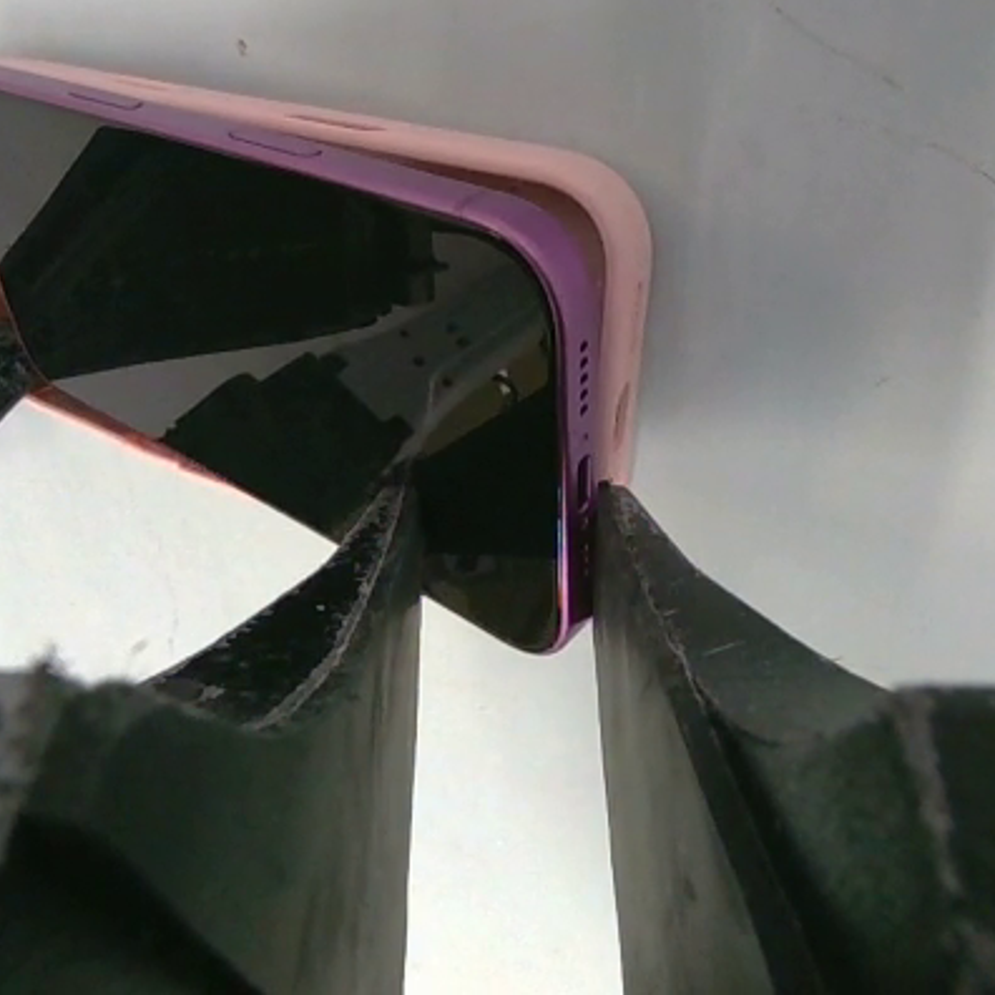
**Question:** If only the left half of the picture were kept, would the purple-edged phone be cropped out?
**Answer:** no

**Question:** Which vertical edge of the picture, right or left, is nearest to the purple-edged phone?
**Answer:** left

